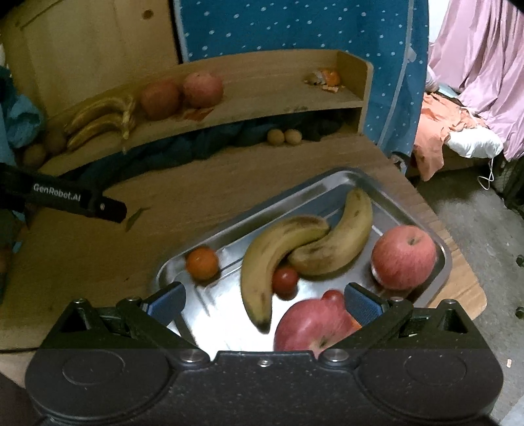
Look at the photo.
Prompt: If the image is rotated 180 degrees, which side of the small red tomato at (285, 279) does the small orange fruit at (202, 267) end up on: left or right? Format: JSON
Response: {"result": "right"}

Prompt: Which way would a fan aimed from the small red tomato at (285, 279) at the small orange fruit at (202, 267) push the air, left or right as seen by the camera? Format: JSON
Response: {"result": "left"}

